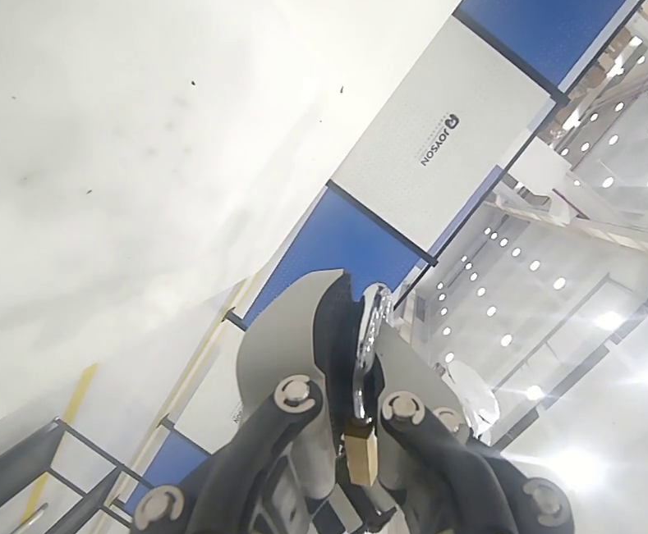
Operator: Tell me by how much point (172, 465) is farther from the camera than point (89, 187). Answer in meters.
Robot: 4.14
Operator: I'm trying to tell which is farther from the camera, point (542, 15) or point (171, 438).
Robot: point (171, 438)
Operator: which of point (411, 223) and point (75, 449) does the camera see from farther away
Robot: point (411, 223)
